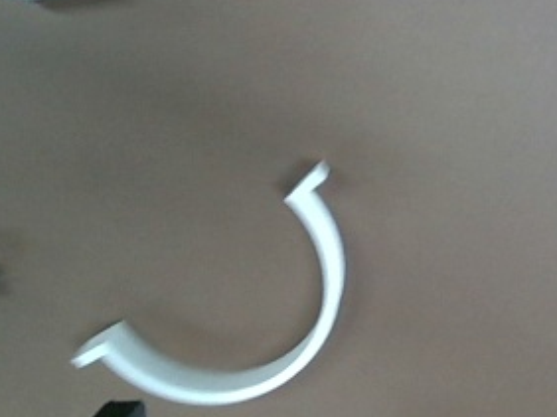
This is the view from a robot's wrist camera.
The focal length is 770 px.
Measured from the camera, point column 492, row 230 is 46.8 cm away.
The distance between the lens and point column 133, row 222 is 50.3 cm.
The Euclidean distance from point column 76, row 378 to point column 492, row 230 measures 28.5 cm.
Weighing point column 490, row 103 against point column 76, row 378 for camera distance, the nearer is point column 490, row 103.
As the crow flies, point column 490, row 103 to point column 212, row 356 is 24.1 cm.
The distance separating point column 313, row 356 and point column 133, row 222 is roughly 14.0 cm.
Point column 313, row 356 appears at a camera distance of 50.2 cm.
